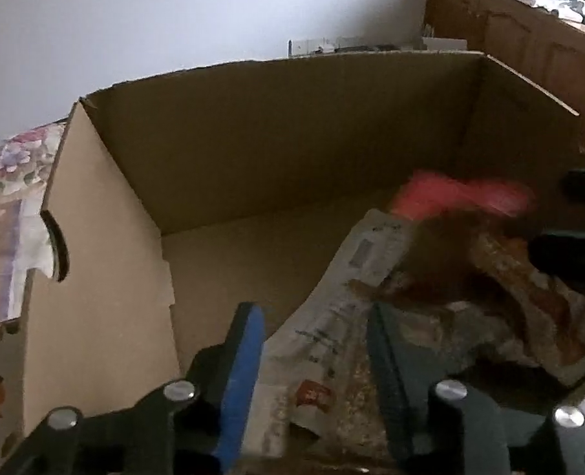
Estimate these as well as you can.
**Question:** Estimate the true distance between the brown cardboard box at pixel 295,148 and the point at 49,84. Measure in centimeters.
**Answer:** 169.4 centimeters

**Question:** What's the depth of the point at 49,84 in this frame (centimeters)?
**Answer:** 142.9 centimeters

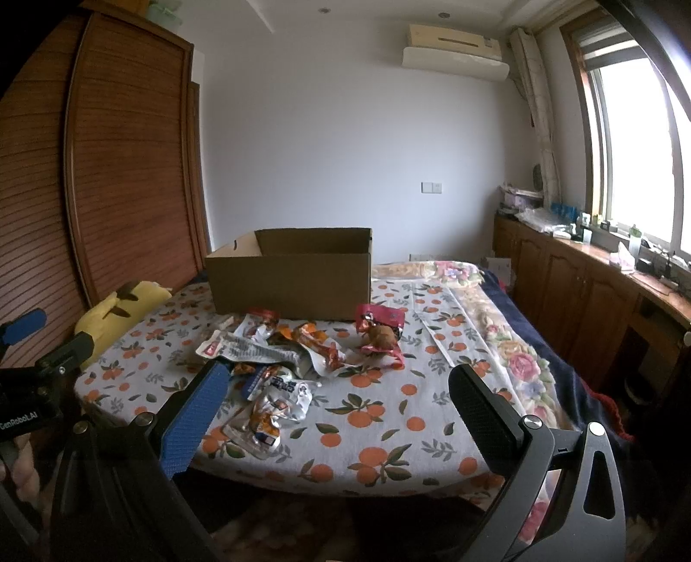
**Question:** Estimate the true distance between the red packet at pixel 380,329 and the box at pixel 294,277. Measure in centimeters.
**Answer:** 16.8 centimeters

**Question:** What's the depth of the red packet at pixel 380,329 in this frame (centimeters)?
**Answer:** 37.7 centimeters

